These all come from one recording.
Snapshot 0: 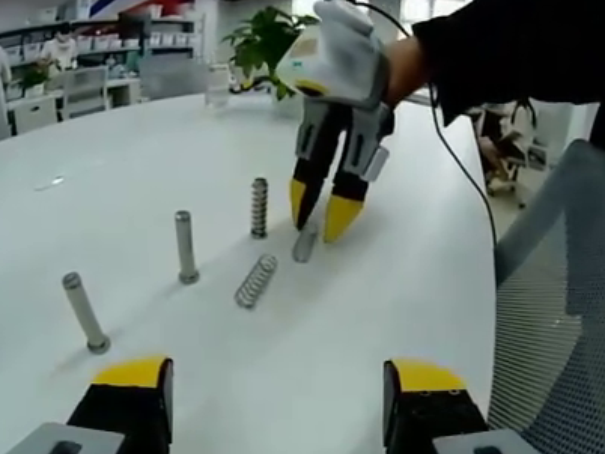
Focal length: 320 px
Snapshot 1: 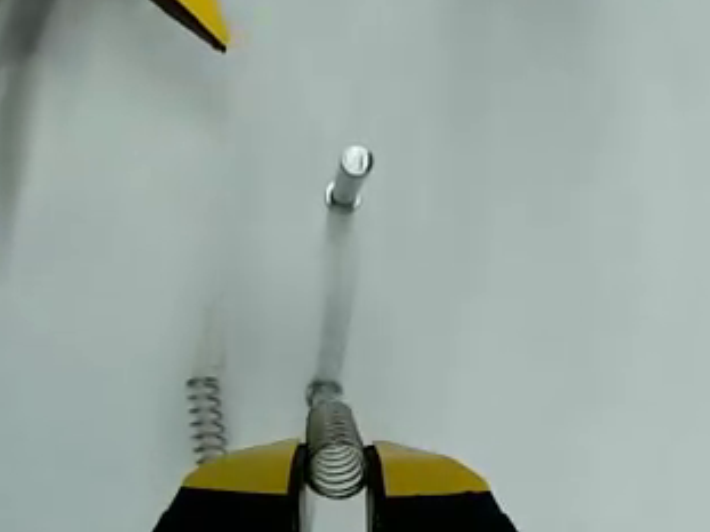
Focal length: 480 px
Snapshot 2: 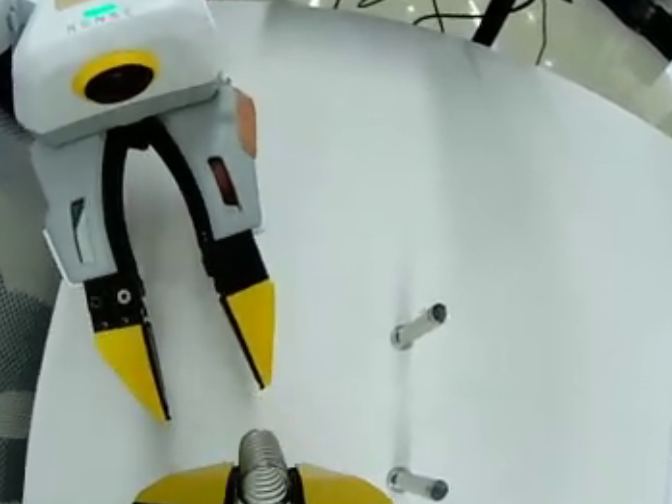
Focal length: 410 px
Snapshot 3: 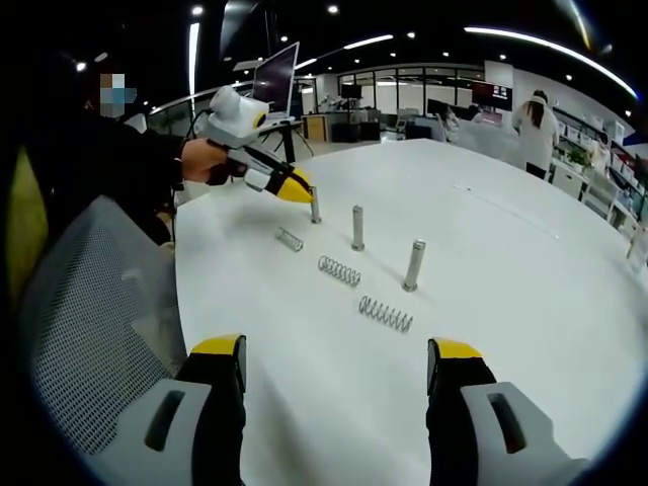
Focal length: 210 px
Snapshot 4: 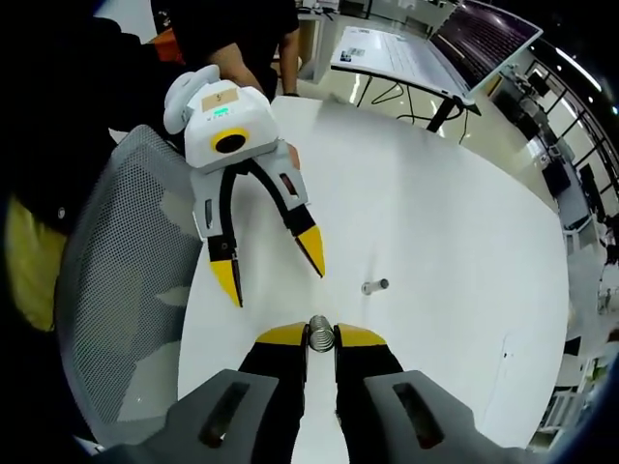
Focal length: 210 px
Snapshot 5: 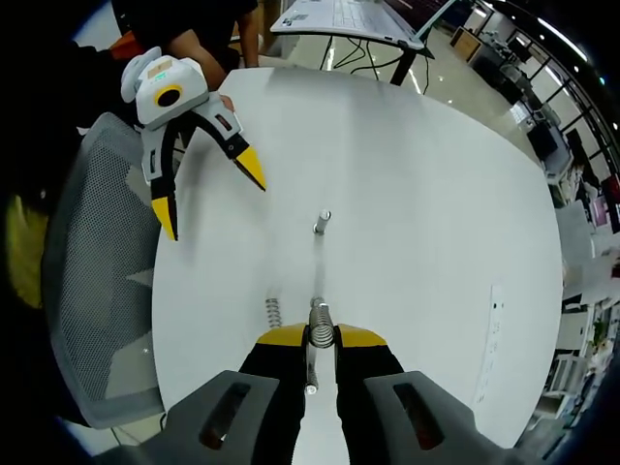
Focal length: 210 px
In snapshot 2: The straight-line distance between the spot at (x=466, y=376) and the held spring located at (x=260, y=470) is 19 cm.
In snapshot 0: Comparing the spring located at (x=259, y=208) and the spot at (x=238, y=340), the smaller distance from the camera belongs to the spot at (x=238, y=340).
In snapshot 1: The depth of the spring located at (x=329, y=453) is 12 cm.
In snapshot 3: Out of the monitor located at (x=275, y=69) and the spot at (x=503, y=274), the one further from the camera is the monitor located at (x=275, y=69).
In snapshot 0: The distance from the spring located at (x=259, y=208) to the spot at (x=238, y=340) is 13 cm.
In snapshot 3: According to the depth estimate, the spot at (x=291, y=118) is 50 cm from the camera.
